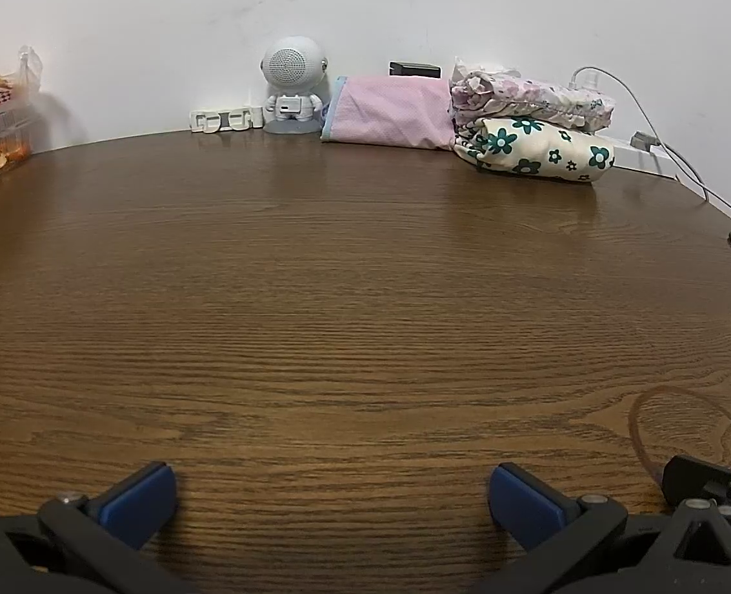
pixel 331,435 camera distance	17.1 cm
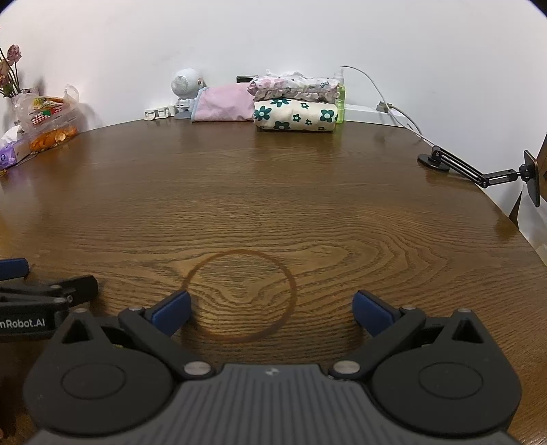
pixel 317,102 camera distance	40.6 cm
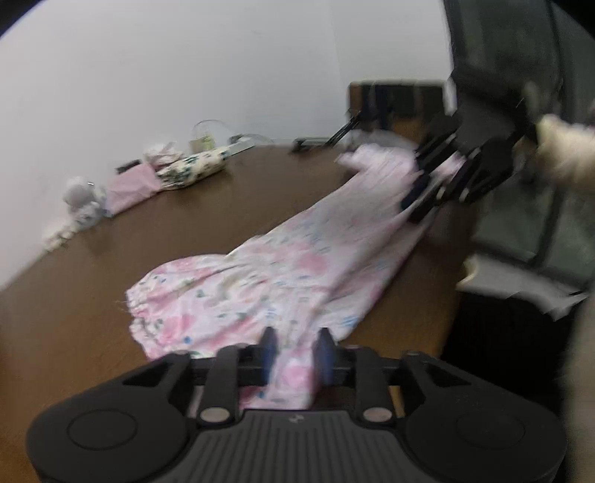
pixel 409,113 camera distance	82.5 cm
